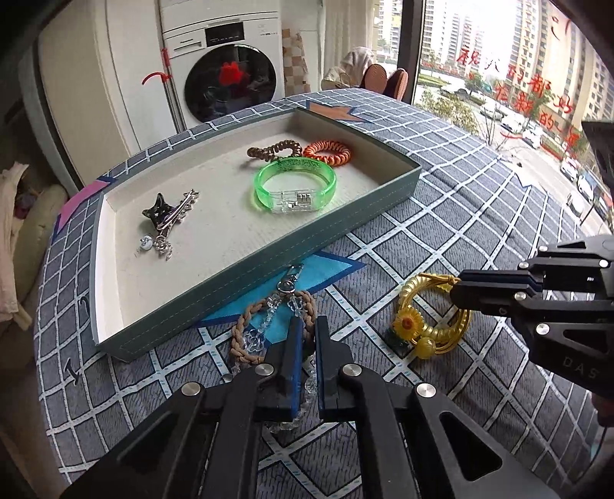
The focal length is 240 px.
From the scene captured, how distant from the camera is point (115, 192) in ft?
0.69

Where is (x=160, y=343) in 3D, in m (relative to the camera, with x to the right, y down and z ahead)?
(-0.102, 0.055, 0.132)

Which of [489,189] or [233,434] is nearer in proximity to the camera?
[233,434]

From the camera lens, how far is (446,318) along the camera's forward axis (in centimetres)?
14.3

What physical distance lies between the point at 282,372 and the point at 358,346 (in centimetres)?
7.2

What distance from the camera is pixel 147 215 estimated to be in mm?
190

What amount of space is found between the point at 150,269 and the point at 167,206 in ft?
0.21

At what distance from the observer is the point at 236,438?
1.81 inches

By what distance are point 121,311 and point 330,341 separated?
0.559 ft

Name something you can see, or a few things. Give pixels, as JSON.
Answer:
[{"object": "orange coil tie", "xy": [328, 152]}, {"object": "green bangle", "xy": [296, 186]}]

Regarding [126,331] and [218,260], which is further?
[218,260]

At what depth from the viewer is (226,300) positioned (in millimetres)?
148

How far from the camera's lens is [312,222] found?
14.8 cm

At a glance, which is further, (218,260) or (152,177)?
(152,177)

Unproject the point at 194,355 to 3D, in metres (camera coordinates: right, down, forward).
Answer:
(-0.074, 0.060, 0.131)

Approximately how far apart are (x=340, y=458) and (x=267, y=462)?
40 mm

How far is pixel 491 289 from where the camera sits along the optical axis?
10.6cm

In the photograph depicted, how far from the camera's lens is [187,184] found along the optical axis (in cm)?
23.7
